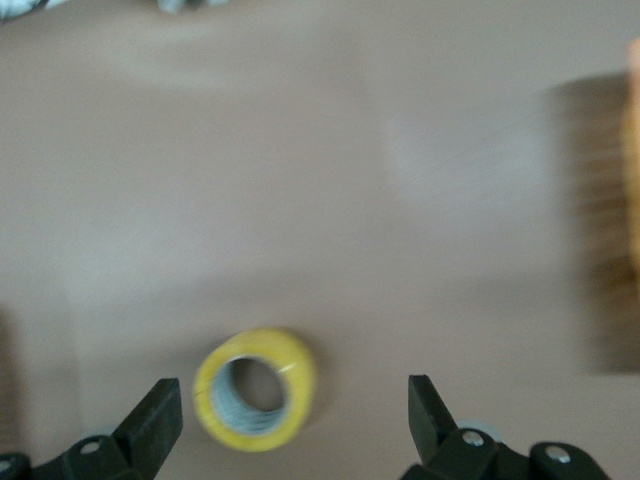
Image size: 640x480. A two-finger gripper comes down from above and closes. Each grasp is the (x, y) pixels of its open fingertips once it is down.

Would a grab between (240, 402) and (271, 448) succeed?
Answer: No

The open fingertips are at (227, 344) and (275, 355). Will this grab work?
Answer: No

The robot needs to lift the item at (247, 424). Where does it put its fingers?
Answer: [[258, 312], [260, 372]]

